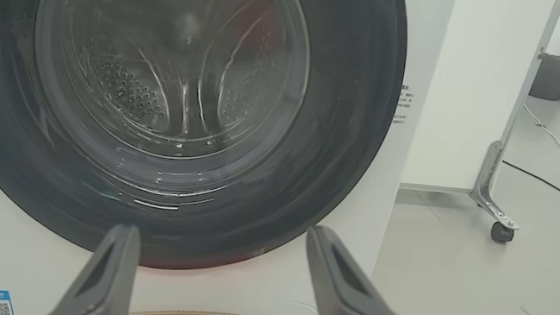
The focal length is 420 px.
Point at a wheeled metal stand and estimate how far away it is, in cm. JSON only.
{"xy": [503, 229], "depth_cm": 110.3}
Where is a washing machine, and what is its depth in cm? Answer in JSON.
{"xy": [171, 22], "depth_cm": 46.1}
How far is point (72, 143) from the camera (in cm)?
48.8
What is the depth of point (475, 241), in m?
1.114
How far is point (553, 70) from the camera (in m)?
2.702
